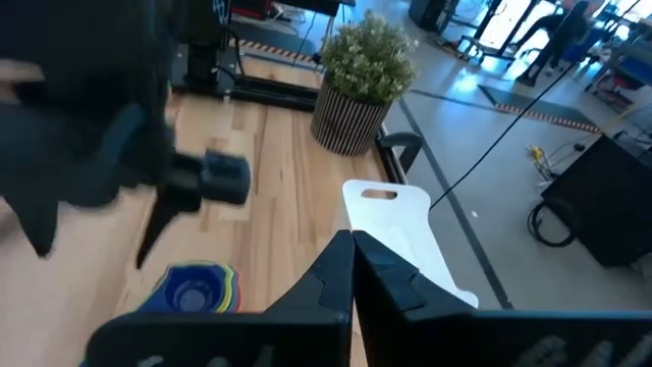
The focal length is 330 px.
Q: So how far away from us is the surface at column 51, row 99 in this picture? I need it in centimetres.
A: It's about 14.1 cm away.
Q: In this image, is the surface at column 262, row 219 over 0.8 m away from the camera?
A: No.
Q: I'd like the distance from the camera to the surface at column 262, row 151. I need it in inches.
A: 22.9 in from the camera.
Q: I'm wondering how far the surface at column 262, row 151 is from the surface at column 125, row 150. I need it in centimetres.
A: About 43.3 cm apart.
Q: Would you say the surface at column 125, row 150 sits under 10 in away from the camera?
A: Yes.
